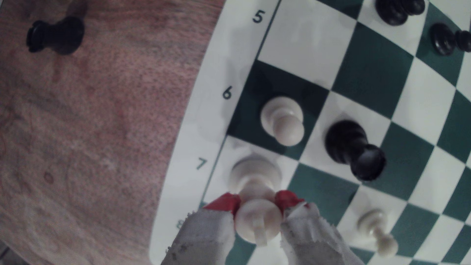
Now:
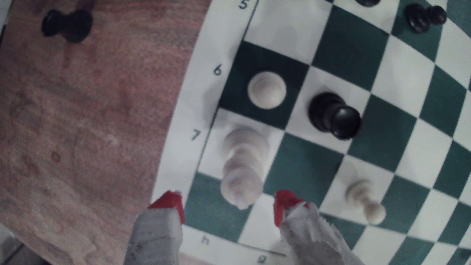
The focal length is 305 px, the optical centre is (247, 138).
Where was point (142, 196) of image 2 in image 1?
[142, 223]
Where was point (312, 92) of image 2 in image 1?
[330, 120]
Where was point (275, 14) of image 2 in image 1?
[294, 30]
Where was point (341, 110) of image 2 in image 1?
[367, 151]
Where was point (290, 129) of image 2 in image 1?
[305, 160]
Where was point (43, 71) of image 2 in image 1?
[32, 84]
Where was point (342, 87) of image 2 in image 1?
[362, 115]
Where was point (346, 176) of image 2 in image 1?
[359, 206]
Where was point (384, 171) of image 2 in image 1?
[397, 200]
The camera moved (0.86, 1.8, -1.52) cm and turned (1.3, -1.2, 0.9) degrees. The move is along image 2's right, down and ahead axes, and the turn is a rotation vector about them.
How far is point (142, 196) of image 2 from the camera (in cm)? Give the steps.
Same point in image 1: (142, 223)
Lens distortion: too large to triangulate
Depth by eye ~ 17.5 cm
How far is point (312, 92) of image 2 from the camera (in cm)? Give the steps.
Same point in image 1: (330, 120)
Lens distortion: small
Without the rotation = (330, 120) rotated by (-1.3, 1.2, -0.9) degrees = (337, 125)
Parallax in y = 125 - 92 = 33 px
Pixels from centre = 125 - 138 = -13 px
Depth = (focal length * move down - pixels from centre * move ahead) / parallax = (305 * 1.8 - (-13) * (-1.52)) / 33 = (549 - 19.76) / 33 = 529.24 / 33 = 16.0 cm
